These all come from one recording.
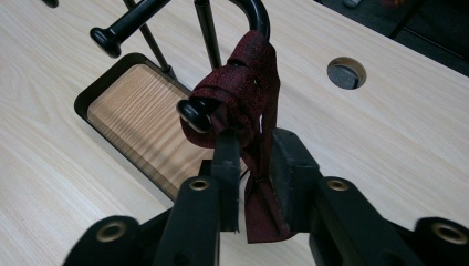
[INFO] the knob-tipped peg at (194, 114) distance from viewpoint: 3.0 in
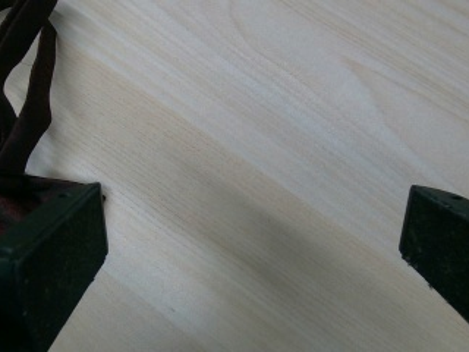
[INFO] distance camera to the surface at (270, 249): 5.9 in
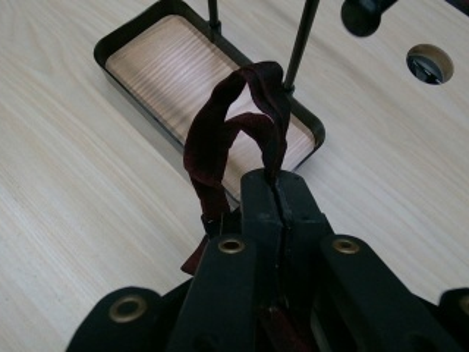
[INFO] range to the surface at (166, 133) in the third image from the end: 10.6 in
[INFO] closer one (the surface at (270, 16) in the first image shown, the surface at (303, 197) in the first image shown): the surface at (303, 197) in the first image shown
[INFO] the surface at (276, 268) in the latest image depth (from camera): 3.3 in
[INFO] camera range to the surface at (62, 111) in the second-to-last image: 6.2 in
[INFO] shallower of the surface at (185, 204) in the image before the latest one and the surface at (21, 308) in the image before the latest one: the surface at (21, 308) in the image before the latest one
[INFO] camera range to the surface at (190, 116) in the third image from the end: 3.0 in
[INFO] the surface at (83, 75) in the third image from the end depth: 12.3 in
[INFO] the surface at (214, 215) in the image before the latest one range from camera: 6.0 in
